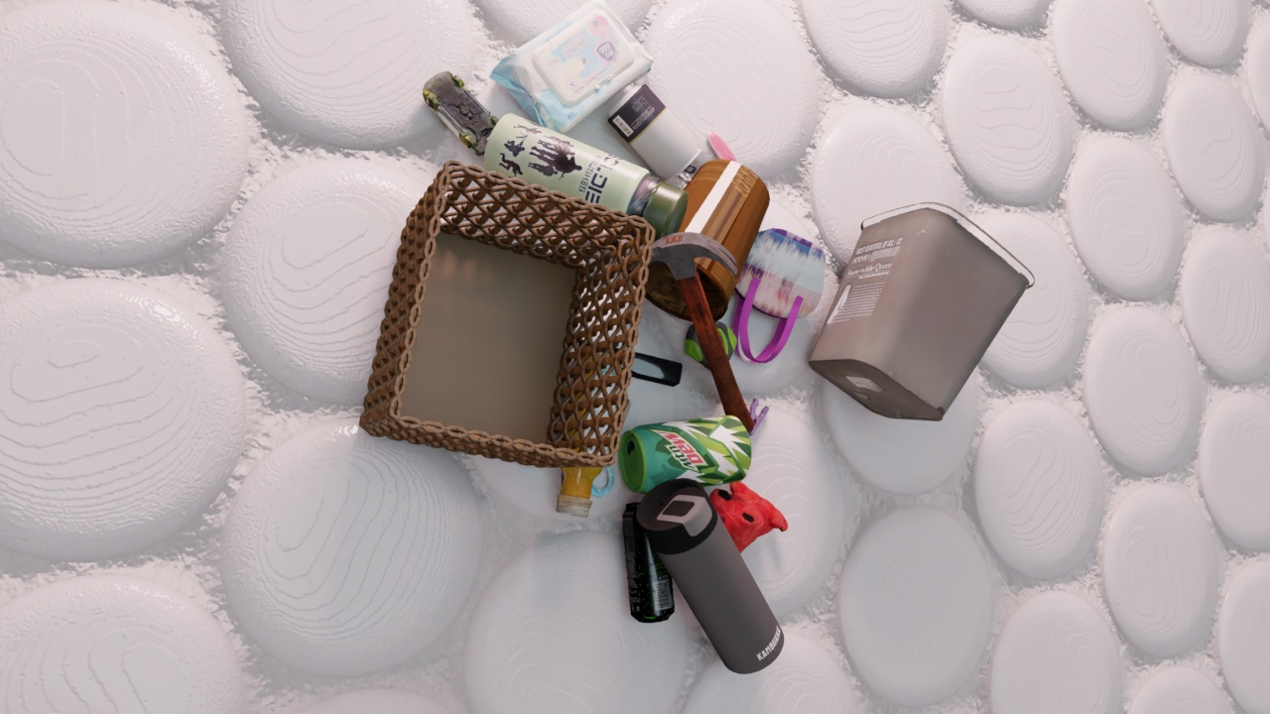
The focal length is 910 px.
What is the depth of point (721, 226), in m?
1.05
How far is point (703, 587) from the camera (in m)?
1.01
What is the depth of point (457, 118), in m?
1.04
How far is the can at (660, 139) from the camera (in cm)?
113.7
